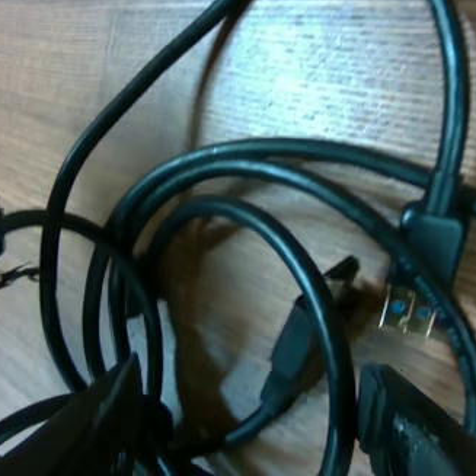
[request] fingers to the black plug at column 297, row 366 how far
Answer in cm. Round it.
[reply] Around 3 centimeters
